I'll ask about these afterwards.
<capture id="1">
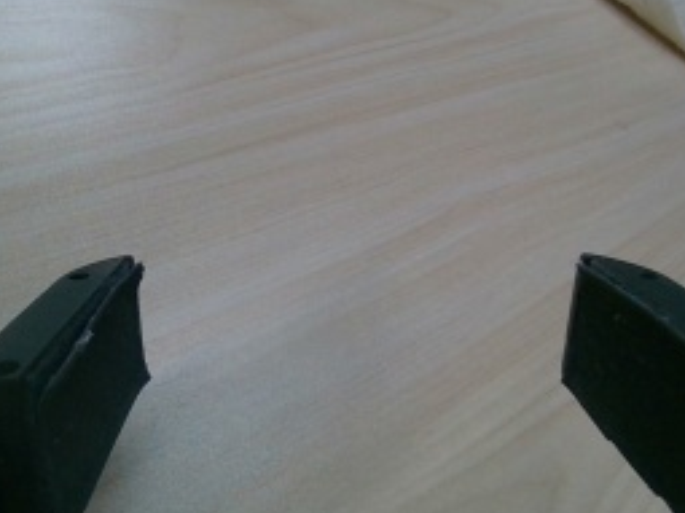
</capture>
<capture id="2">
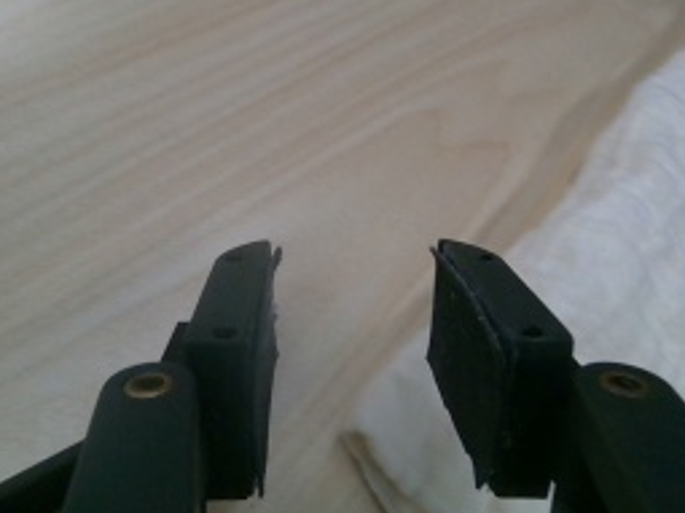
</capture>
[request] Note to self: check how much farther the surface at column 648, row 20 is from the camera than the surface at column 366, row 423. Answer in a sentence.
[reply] My estimate is 12.4 cm.
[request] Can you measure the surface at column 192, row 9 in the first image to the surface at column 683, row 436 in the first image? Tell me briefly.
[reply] About 19.8 cm.
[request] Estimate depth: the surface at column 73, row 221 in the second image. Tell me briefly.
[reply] 12.6 cm.
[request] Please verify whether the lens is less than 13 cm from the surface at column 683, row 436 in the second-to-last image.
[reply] Yes
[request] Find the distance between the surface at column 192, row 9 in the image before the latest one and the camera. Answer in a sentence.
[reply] The surface at column 192, row 9 in the image before the latest one sits about 20.7 cm away.
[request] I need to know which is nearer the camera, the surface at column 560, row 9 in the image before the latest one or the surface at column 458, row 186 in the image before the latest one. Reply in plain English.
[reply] The surface at column 458, row 186 in the image before the latest one, by the look of it.
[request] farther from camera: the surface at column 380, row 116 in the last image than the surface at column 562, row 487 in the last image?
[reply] Yes
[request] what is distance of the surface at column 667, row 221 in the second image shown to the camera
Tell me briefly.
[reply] 18.0 cm, roughly.
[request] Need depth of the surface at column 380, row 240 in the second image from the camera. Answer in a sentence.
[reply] It's 15.2 cm away.
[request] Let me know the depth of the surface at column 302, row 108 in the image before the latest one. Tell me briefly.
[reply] Looks like 19.8 cm.
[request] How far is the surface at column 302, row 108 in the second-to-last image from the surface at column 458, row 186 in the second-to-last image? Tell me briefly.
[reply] Approximately 6.0 cm.
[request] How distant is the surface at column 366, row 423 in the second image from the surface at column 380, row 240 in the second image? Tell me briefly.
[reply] Close to 4.7 cm.
